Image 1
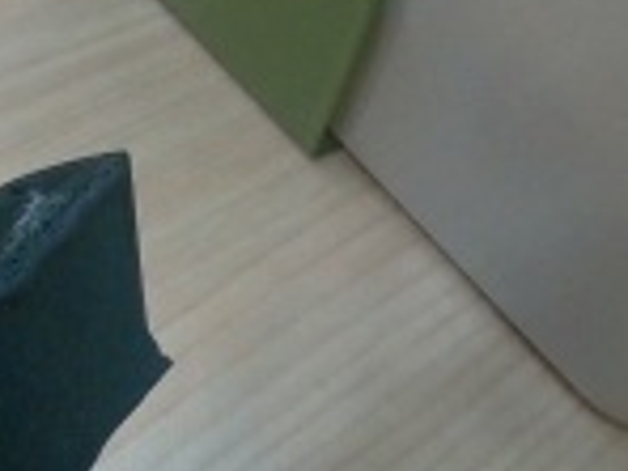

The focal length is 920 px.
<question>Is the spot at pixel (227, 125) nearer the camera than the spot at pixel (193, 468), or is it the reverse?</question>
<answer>spot at pixel (193, 468)</answer>
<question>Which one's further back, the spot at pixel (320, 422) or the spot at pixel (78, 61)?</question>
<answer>spot at pixel (78, 61)</answer>
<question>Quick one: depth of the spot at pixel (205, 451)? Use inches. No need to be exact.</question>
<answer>7</answer>
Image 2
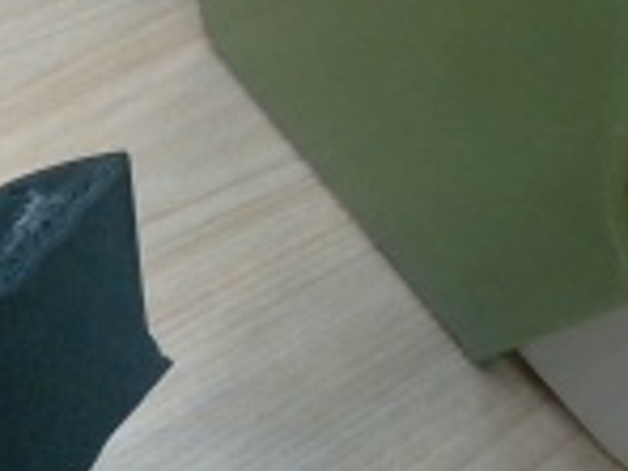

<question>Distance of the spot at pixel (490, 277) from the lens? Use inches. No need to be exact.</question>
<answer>6</answer>
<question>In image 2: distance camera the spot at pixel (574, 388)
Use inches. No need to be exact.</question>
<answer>7</answer>
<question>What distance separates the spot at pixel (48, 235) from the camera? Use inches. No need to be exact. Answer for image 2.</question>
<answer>3</answer>
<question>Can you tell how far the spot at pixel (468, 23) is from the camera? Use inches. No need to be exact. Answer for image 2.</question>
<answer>5</answer>
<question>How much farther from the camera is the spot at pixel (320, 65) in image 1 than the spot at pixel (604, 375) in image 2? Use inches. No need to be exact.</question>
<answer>1</answer>
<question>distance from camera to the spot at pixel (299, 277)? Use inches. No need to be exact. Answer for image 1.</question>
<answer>8</answer>
